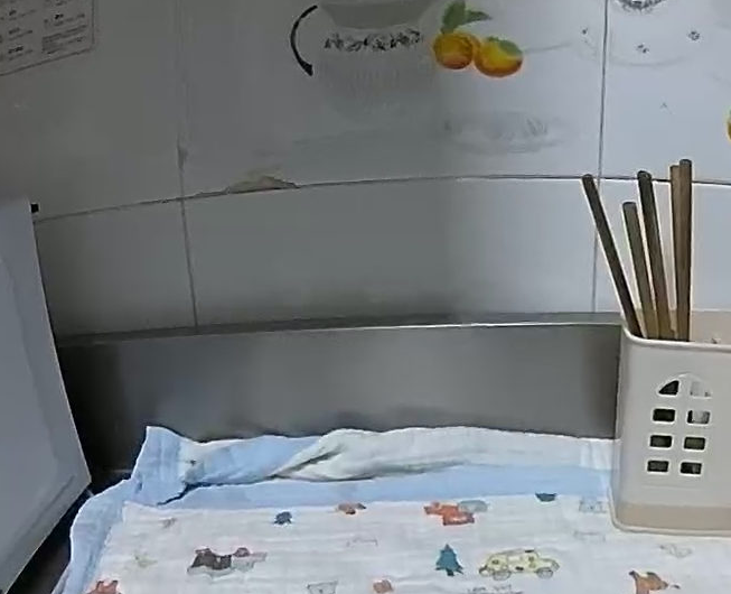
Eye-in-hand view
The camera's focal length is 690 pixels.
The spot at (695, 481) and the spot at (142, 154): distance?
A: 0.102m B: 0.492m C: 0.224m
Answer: B
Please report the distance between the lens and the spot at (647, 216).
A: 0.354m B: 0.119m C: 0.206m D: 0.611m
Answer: A
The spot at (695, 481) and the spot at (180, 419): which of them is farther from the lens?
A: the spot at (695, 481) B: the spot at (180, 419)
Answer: B
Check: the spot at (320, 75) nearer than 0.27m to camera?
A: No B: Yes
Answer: A
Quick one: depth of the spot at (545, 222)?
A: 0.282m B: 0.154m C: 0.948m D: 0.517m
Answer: D
